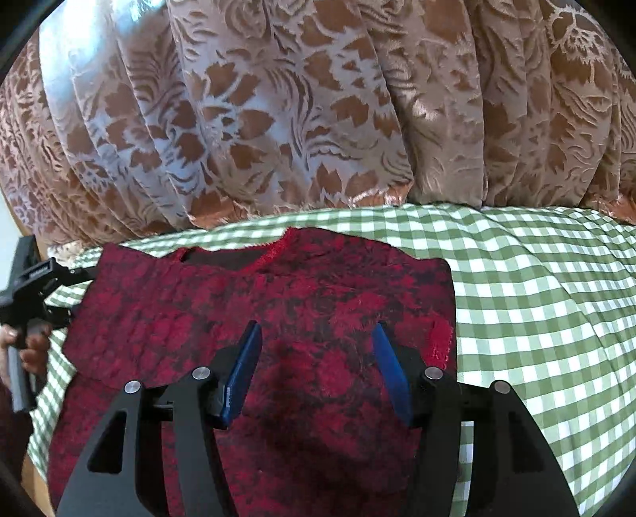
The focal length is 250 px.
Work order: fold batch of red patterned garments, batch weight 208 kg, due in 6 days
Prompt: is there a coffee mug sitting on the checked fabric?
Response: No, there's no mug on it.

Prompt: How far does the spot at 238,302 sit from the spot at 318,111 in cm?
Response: around 24.7 centimeters

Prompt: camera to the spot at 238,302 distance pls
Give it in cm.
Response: around 18.1 centimeters

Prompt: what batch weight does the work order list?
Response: 208 kg

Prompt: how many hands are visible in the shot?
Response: One, at the left edge

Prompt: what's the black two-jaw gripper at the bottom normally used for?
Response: It's for grasping and moving objects.

